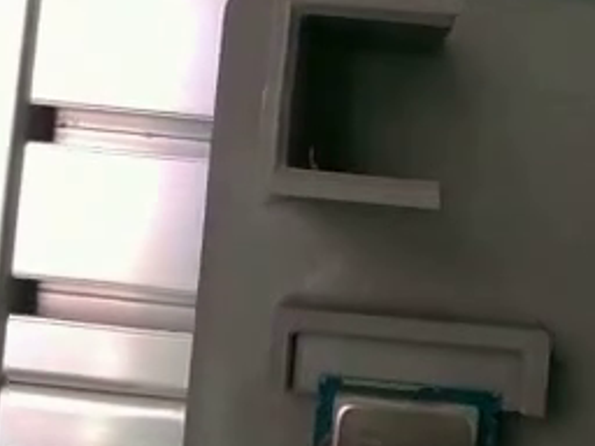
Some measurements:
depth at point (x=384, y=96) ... 20.0 centimeters.
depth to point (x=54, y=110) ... 21.6 centimeters.
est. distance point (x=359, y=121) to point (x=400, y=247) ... 2.9 centimeters.
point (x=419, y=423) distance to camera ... 19.1 centimeters.
